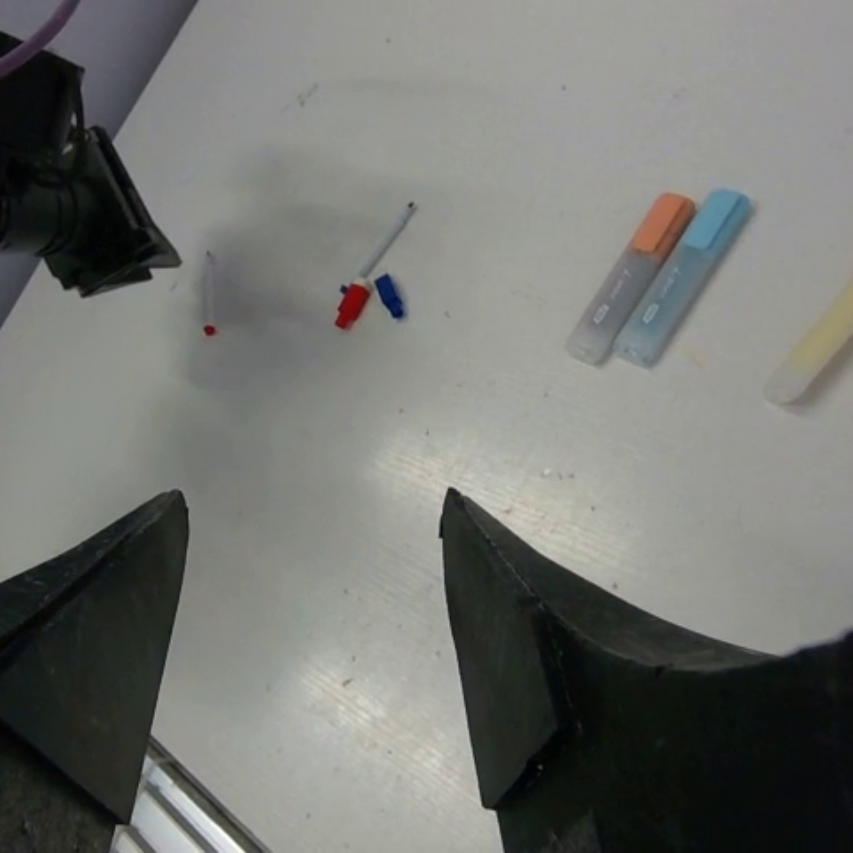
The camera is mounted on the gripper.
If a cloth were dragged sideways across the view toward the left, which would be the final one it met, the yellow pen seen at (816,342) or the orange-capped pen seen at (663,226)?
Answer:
The orange-capped pen.
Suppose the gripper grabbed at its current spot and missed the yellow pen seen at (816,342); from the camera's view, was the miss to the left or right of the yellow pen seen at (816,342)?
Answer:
Left.
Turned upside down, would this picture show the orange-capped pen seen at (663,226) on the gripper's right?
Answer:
No.
